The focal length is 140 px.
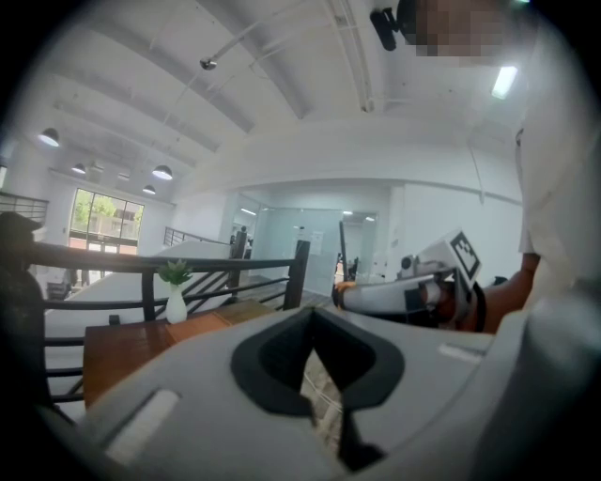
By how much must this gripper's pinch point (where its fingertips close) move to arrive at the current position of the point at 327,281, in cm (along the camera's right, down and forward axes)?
(55.3, 112.7, 374.9)

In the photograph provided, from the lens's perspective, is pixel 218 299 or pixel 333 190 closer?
pixel 218 299

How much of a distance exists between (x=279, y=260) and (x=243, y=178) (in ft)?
7.13

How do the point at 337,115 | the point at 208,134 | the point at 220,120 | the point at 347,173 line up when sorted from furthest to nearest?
the point at 208,134 > the point at 220,120 > the point at 337,115 > the point at 347,173

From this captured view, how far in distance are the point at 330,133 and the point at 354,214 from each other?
240.1 cm

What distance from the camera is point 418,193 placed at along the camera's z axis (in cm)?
143.3

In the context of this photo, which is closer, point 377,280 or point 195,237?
point 377,280

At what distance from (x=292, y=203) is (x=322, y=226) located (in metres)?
1.28

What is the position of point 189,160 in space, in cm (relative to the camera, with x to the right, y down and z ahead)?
(-413.6, -278.1, 374.2)

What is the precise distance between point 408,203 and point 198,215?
5.18 meters

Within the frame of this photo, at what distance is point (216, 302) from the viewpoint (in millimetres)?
2163

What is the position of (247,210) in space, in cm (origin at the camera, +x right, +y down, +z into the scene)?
(-194.2, -92.6, 436.1)

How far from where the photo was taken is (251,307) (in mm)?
885

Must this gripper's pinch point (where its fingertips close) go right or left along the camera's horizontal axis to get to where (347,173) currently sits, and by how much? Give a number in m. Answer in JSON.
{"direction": "right", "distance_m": 0.544}

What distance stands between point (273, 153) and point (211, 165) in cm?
254.0

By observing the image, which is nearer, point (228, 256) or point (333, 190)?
point (228, 256)

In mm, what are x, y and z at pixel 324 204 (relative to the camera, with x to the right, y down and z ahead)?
(504, -1026, 4065)

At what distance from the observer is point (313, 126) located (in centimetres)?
217.4

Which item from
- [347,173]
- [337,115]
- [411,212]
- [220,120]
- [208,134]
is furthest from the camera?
[208,134]

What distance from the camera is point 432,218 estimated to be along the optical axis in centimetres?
133.9

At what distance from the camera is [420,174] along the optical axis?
1.39 m

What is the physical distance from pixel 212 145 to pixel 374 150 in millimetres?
4436

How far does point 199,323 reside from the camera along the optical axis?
0.47m

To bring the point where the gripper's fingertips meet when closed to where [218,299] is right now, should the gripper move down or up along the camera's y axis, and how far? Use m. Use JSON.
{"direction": "down", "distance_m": 1.040}

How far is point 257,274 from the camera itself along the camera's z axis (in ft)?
14.77

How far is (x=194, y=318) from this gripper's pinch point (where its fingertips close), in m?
0.69

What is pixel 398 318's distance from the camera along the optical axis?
12.2 centimetres
